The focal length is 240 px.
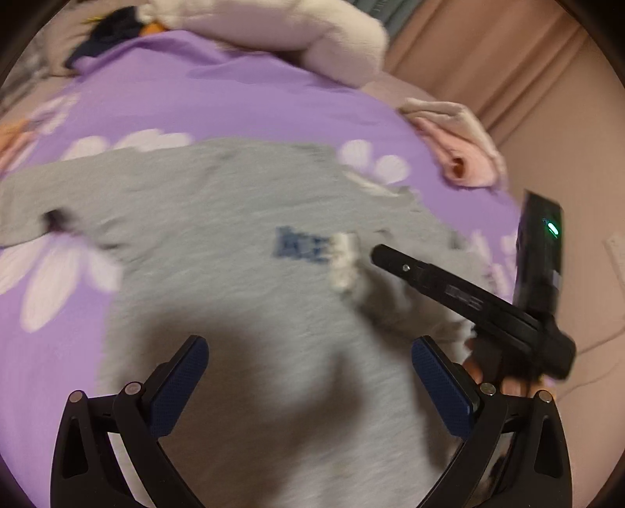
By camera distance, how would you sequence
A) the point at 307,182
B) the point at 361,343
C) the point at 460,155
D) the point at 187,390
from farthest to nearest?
the point at 460,155 > the point at 307,182 > the point at 361,343 > the point at 187,390

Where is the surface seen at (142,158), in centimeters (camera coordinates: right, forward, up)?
(-17.7, 18.8, 11.6)

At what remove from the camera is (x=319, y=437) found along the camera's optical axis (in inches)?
5.26

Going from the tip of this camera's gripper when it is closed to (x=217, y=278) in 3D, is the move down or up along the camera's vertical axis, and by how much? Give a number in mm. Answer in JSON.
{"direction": "up", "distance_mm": 27}

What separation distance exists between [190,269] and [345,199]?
19.7 centimetres

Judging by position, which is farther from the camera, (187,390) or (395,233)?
(395,233)

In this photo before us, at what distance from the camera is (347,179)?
0.305 meters

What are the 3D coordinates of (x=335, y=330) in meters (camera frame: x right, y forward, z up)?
(0.019, 0.186, -0.049)

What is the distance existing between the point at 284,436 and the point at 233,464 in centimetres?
3.9

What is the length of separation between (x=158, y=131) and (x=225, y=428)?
310 millimetres

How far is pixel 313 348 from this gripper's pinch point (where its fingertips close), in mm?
46

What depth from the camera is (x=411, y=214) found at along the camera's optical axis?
0.330 metres

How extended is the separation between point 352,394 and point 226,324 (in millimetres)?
104

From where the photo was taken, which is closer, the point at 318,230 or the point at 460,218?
the point at 318,230

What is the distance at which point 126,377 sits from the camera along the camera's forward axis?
104mm

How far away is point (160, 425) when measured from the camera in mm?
56

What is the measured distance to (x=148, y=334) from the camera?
124 millimetres

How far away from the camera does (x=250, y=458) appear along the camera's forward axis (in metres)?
0.110

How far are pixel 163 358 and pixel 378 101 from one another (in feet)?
1.705

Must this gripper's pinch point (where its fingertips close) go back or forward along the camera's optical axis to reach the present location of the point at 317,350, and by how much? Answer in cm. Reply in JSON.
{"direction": "forward", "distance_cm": 4.1}

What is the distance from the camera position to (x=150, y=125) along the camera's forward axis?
21.2cm

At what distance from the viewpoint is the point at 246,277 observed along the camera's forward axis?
0.581 ft

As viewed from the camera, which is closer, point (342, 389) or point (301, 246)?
point (342, 389)

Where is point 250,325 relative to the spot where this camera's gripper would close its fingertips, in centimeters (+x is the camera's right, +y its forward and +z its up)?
(-4.1, 2.9, -0.5)

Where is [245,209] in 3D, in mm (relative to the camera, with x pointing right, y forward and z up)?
(-59, 209, 54)

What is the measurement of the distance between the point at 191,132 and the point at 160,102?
0.316 ft

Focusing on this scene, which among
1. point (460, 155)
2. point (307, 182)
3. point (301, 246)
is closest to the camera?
point (301, 246)
